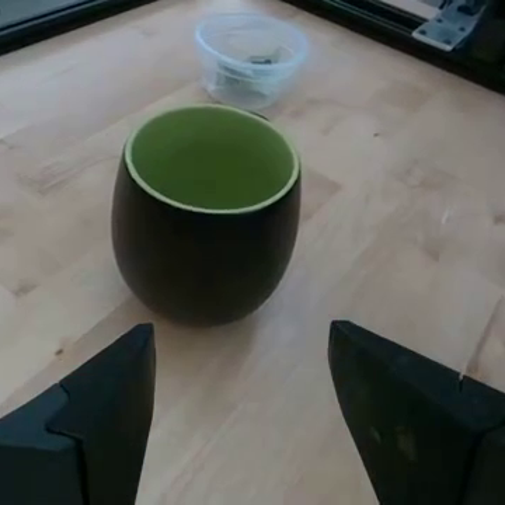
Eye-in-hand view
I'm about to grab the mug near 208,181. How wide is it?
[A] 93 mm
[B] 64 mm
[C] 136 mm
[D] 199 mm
A
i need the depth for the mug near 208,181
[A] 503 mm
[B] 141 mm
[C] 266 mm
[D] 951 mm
C
